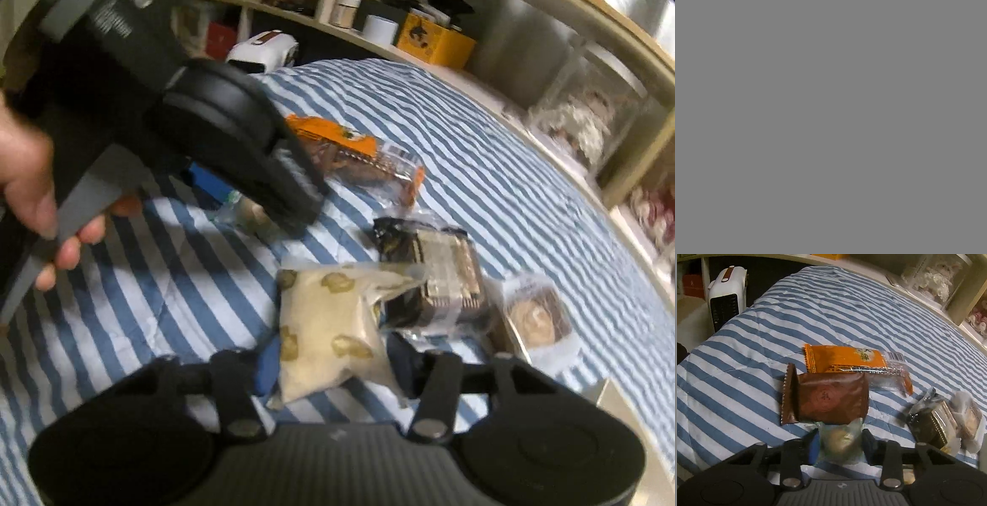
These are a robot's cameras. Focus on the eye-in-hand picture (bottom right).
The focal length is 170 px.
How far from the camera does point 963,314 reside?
0.36 m

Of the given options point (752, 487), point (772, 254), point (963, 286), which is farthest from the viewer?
point (772, 254)

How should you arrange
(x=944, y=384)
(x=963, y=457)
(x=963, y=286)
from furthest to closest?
1. (x=963, y=286)
2. (x=944, y=384)
3. (x=963, y=457)

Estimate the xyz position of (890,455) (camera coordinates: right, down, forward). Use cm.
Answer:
(3.0, 3.8, 7.7)

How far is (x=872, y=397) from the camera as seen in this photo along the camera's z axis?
0.19 metres

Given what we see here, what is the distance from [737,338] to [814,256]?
0.43 metres

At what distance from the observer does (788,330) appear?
202 mm

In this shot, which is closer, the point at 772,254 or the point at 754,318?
the point at 754,318

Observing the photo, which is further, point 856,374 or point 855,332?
point 855,332

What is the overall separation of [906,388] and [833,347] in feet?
0.34

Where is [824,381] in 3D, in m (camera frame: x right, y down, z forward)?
(-0.006, 0.001, 0.153)

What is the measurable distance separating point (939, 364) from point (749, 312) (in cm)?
32.6

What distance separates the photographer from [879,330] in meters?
0.26

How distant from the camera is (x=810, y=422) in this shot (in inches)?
5.93

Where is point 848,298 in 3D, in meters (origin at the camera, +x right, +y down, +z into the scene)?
(0.028, -0.151, 0.287)

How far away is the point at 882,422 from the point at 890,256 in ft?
2.26

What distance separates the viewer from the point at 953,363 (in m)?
0.28

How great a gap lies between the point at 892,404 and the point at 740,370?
173 mm

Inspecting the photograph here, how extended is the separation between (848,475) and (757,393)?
0.370 feet

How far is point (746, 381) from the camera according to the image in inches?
5.94

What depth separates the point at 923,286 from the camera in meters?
0.39

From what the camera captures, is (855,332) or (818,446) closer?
(818,446)

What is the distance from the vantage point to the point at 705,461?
10.0 cm
